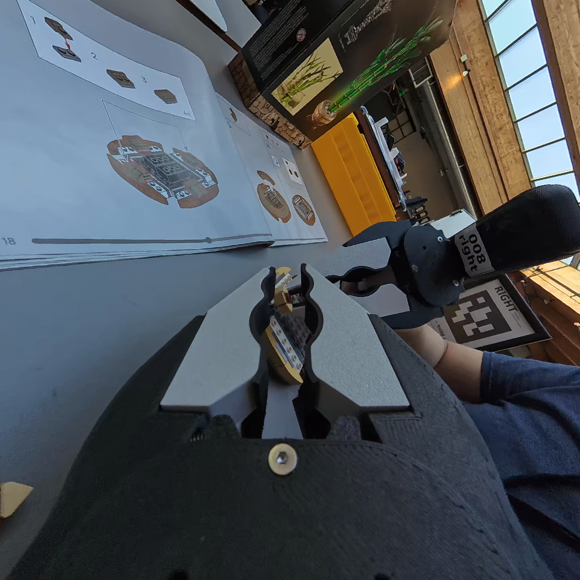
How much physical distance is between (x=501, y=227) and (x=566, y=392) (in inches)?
11.47

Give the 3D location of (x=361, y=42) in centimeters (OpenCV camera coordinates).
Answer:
(8.7, -30.0, 29.5)

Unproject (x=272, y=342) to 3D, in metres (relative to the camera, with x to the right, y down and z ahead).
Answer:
(-0.013, 0.037, 0.172)

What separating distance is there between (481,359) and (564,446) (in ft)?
0.484

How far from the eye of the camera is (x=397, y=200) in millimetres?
1620

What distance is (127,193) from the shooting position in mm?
137

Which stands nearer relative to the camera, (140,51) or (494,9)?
(140,51)

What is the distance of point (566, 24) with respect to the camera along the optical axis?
273.4 cm

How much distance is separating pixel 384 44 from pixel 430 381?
42.9 centimetres

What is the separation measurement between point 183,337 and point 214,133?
0.195 meters

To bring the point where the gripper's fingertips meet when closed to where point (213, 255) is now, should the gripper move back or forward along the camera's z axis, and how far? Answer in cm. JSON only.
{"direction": "forward", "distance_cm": 2.5}

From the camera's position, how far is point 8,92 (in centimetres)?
10.6

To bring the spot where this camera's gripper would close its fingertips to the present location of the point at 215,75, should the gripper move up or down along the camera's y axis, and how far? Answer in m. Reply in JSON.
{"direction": "up", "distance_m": 0.231}

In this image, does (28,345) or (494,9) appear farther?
(494,9)

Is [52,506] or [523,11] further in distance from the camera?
[523,11]

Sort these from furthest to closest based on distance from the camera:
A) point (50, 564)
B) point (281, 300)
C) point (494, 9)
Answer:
point (494, 9)
point (281, 300)
point (50, 564)

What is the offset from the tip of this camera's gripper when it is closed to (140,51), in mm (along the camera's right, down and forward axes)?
(-109, -161, 26)

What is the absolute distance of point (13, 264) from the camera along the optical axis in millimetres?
90

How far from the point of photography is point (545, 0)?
8.924ft

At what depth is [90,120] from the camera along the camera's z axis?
133mm

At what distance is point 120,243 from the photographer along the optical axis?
125 millimetres

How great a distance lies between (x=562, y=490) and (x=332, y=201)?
0.536 metres

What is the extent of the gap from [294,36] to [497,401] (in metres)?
0.535

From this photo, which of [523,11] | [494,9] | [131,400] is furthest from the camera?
[494,9]

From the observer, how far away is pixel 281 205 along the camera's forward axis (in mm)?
307

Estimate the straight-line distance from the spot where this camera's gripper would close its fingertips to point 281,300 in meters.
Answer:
0.027

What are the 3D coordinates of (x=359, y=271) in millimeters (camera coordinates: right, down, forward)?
(58, -16, 204)
